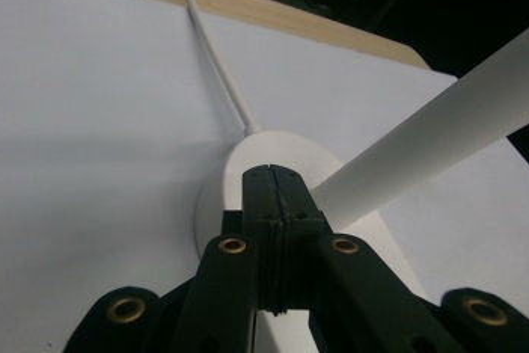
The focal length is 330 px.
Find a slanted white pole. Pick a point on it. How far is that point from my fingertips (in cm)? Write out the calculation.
Where the fingertips would meet: at (266, 193), depth ≈ 11.4 cm
Slanted white pole: at (505, 94), depth ≈ 8.8 cm
Ahead = object depth − fingertip depth = 8.8 − 11.4 = -2.6 cm
Right of the fingertips ≈ 6.3 cm
Down from the fingertips ≈ -2.9 cm
Straight-line distance = √(ahead² + right² + down²) = √((-2.6)² + 6.3² + (-2.9)²) = 7.4 cm
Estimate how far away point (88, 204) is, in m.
0.134
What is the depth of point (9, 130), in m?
0.134
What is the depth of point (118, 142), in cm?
15.7
